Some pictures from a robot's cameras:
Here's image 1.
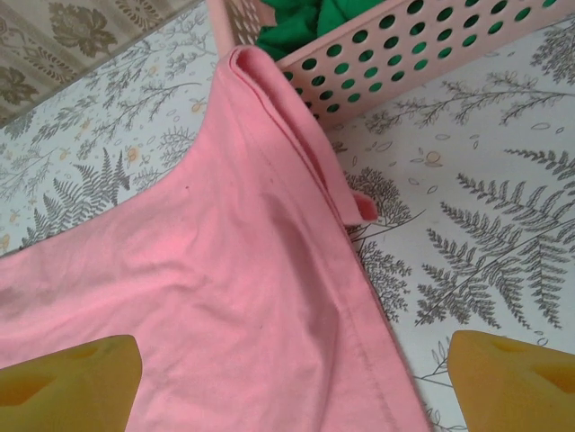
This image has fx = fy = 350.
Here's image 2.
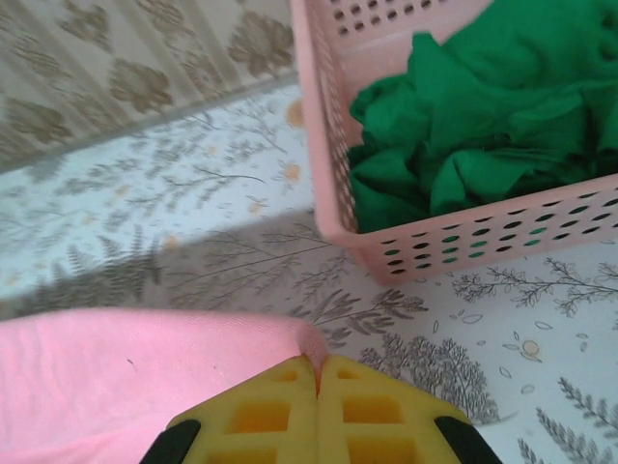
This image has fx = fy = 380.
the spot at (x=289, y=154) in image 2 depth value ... 319 millimeters
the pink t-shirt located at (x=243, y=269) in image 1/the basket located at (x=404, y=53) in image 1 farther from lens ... the pink t-shirt
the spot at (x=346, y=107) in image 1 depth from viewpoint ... 232 millimeters
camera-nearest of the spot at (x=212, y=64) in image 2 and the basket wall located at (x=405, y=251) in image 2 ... the basket wall located at (x=405, y=251) in image 2
